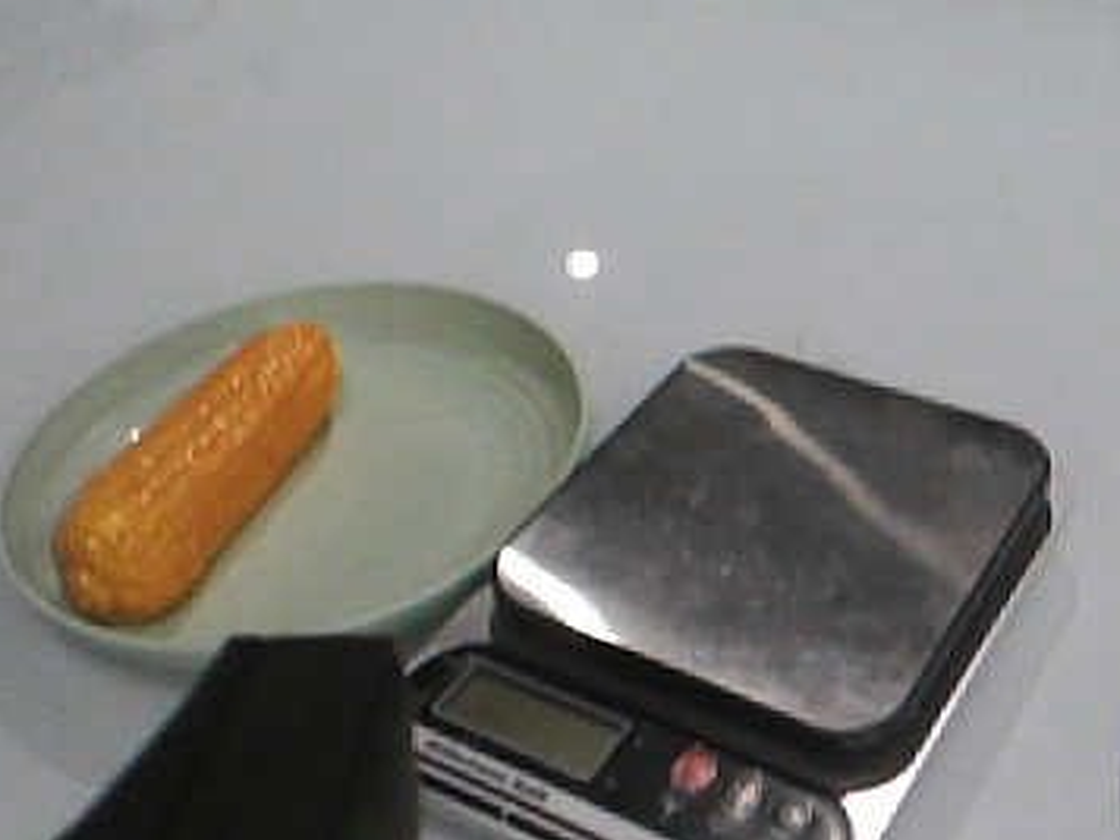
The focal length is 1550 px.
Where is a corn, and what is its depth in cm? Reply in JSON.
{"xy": [162, 508], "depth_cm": 48.5}
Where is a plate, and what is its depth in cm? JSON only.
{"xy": [454, 429], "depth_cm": 56.7}
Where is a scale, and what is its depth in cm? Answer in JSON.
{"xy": [750, 608], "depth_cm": 44.0}
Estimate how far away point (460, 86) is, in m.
0.835
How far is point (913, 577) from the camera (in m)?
0.446
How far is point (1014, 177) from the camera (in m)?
0.721
